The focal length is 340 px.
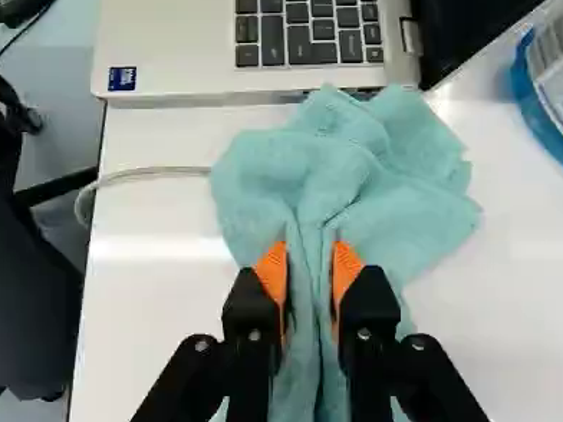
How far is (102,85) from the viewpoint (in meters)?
0.231

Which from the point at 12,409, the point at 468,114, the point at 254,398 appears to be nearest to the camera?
the point at 254,398

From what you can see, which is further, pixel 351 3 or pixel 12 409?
pixel 12 409

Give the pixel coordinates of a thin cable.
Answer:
(141, 171)

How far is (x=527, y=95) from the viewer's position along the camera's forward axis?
0.216 meters

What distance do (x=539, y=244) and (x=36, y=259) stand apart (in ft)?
1.792

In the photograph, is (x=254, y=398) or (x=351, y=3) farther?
(x=351, y=3)

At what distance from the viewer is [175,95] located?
230mm

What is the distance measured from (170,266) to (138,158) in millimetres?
76

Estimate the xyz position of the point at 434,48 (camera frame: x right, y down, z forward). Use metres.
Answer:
(0.104, -0.110, 0.220)

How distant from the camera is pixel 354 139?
198mm

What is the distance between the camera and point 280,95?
0.761ft

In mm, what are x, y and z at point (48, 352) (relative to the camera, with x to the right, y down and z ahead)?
(-281, 171, 438)

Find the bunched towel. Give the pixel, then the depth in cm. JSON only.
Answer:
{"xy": [333, 177], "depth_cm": 18.7}

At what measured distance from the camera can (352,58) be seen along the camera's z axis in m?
0.228

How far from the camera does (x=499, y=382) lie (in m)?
0.196

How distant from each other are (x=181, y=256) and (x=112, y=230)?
0.048 meters

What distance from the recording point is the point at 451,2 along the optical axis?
20.5 cm

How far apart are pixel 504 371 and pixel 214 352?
0.574ft
